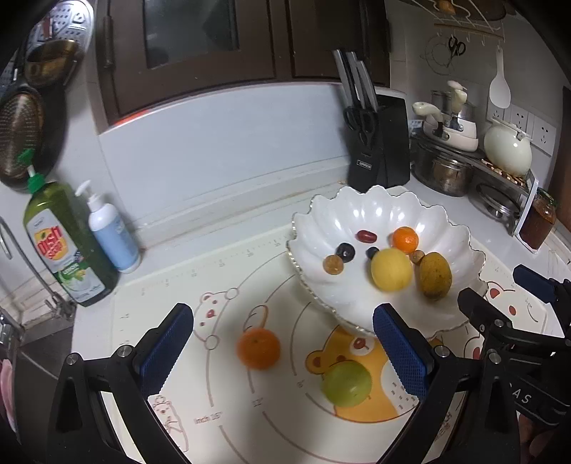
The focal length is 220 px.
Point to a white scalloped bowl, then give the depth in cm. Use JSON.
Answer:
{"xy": [357, 218], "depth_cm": 35.9}

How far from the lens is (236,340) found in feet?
0.797

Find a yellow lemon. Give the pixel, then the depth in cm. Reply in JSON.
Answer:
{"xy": [391, 268], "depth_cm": 24.0}

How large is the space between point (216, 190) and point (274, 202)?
0.424ft

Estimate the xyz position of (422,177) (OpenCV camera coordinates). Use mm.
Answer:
(398, -184, 512)

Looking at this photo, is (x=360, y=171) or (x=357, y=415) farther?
(x=360, y=171)

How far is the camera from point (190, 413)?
0.169 metres

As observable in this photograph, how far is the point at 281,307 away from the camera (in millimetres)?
276

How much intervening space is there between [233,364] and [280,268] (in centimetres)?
15.7

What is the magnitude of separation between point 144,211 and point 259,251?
24.2 centimetres

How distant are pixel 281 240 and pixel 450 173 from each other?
47.8 cm

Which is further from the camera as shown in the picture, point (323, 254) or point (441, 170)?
point (441, 170)

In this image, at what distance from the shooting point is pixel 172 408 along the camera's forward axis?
0.171 meters

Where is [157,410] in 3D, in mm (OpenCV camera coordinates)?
(-145, 194, 166)

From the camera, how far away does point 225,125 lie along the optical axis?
35.0cm

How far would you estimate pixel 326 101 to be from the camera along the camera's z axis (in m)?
0.403

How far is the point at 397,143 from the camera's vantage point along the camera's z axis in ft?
1.325

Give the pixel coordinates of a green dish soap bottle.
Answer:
(68,246)

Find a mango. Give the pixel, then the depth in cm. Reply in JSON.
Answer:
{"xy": [435, 275], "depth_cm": 23.6}

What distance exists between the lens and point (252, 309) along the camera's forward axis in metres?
0.275

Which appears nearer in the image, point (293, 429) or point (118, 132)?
point (293, 429)

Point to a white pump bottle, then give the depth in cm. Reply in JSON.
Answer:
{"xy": [111, 228], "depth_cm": 28.0}

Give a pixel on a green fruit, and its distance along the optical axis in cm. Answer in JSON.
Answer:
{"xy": [347, 384], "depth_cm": 15.9}
